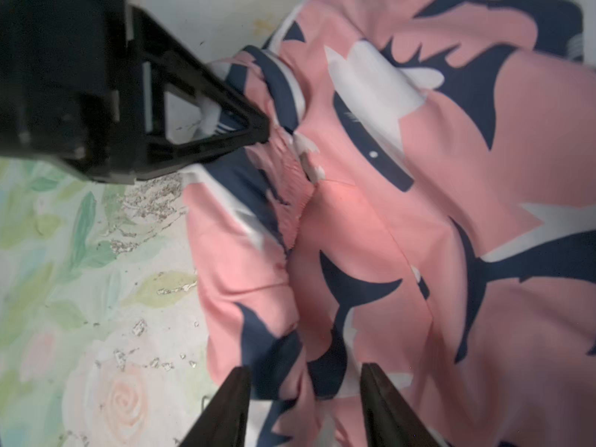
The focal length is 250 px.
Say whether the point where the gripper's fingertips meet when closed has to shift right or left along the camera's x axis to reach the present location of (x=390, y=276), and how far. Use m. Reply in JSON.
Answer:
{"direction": "right", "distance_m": 0.051}

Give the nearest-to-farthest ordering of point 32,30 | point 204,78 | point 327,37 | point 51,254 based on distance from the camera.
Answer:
point 32,30 < point 204,78 < point 327,37 < point 51,254

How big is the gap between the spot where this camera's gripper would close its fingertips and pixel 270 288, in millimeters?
33

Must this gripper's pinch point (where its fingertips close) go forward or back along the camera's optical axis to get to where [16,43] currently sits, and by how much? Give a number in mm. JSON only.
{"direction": "back", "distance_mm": 19}

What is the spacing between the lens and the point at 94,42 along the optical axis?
0.085m

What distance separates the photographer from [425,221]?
4.86 inches

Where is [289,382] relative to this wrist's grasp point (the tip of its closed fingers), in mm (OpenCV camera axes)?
(-4, 12, 13)

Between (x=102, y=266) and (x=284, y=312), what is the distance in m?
0.188

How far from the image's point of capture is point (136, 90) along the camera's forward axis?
103 millimetres

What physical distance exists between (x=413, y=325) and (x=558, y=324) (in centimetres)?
5.6

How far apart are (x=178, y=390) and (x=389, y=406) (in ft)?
0.506

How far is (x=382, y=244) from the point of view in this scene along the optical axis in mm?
141

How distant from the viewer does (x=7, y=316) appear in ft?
0.754

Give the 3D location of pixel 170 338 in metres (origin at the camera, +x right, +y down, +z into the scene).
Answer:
(-0.091, 0.077, 0.177)

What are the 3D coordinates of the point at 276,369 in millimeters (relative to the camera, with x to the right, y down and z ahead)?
(-9, 59, 107)

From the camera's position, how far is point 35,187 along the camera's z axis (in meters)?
0.263

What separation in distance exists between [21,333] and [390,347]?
12.20 inches

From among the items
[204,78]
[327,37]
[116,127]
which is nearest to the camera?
[116,127]

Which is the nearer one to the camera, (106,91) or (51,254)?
(106,91)

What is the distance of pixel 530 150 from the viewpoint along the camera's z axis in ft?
0.406

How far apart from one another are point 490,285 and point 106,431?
0.258 metres

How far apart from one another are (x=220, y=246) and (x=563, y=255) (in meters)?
0.154

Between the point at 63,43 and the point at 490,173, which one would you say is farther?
the point at 490,173

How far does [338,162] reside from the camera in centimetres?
14.6

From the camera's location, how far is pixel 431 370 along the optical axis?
0.396ft

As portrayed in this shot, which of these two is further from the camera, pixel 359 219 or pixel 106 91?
pixel 359 219

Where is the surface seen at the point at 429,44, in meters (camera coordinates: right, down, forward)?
(0.077, -0.098, 0.150)
